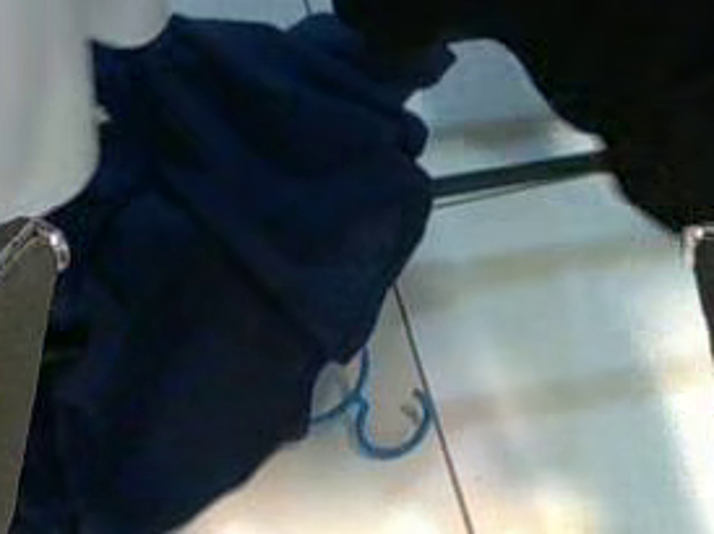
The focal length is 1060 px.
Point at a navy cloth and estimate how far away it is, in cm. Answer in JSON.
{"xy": [233, 256], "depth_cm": 66.6}
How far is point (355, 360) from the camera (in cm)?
76.8
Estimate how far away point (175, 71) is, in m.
0.692
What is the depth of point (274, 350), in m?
0.682
